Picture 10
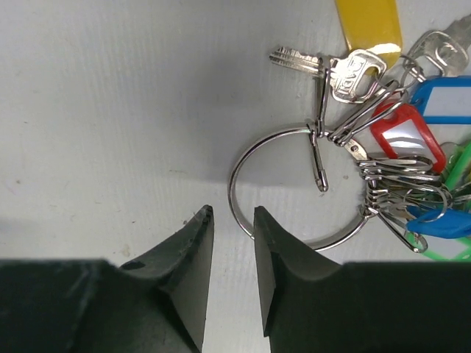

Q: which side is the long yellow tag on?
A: right
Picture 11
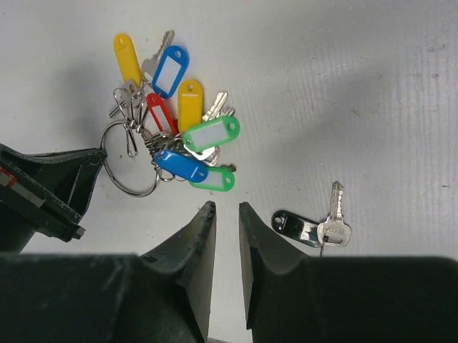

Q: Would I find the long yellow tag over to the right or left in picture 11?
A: left
